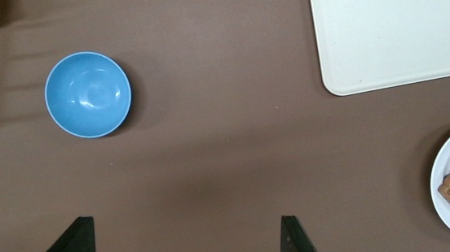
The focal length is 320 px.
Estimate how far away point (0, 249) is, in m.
0.558
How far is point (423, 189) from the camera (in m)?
0.545
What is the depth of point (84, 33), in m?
0.528
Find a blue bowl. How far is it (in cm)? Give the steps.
Location: (87, 87)
Edge pixels: (45, 95), (130, 95)
Size in pixels = 130 - 45 = 85 px
Actual size ≈ 13.0 cm
Distance from the camera = focal length · actual size / size in pixels = 320 · 13.0 / 85 = 48.9 cm
